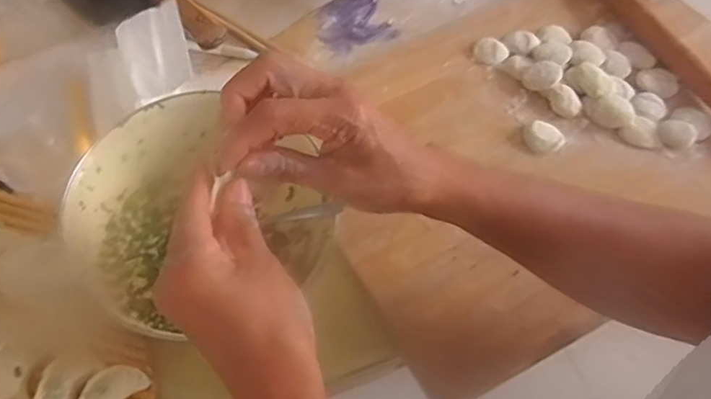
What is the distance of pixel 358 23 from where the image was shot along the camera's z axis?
0.64 m

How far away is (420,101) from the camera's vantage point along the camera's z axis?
0.56 metres

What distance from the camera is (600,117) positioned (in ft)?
1.85

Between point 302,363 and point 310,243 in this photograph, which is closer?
point 302,363

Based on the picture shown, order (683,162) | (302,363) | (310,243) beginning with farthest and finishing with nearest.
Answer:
(683,162)
(310,243)
(302,363)

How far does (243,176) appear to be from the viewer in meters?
0.30

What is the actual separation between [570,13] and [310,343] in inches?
20.64

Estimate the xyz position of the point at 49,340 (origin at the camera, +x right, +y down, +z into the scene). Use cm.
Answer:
(-22.5, 10.5, 39.5)

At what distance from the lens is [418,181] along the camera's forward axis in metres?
0.32

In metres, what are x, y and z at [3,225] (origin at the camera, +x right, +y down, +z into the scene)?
(-0.296, 0.023, 0.441)

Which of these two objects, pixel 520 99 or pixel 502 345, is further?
pixel 520 99

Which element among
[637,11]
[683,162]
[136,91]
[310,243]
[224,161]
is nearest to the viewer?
[224,161]

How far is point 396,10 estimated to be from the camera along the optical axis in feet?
2.15

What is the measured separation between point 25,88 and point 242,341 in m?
0.43

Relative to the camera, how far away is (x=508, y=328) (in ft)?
1.50

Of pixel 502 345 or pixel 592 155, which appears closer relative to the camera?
pixel 502 345

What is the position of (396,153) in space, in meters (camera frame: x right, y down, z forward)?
(0.021, -0.026, 0.316)

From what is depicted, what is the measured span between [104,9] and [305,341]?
20.46 inches

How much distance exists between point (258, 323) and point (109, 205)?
0.796 feet

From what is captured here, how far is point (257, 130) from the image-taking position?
0.978 ft

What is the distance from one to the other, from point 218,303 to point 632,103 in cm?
46.9

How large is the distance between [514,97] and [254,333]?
1.328 ft

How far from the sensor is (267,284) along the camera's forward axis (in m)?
0.28
